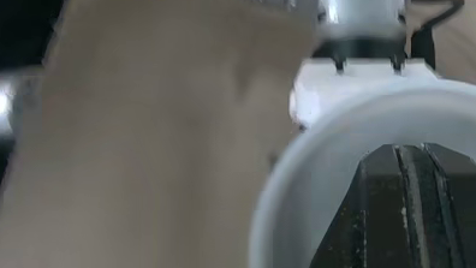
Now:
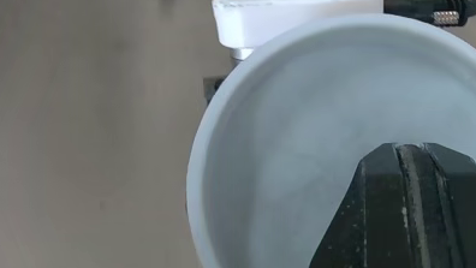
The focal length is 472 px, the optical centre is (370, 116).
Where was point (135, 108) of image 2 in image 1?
[204, 182]
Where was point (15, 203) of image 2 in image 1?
[87, 264]
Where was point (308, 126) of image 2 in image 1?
hidden
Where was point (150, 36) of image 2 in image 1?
[225, 118]
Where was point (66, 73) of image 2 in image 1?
[148, 147]
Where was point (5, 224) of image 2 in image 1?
out of view
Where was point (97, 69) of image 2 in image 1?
[176, 144]
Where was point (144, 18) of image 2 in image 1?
[221, 102]
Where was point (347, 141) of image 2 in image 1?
hidden
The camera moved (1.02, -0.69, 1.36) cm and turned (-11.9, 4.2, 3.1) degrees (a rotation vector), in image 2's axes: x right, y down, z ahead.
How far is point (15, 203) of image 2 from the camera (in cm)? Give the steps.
Same point in image 1: (87, 264)
Lens distortion: too large to triangulate
Estimated depth ≈ 20.0 cm
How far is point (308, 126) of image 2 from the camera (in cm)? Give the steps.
Same point in image 1: hidden, so can't triangulate
Estimated depth ≈ 10.4 cm
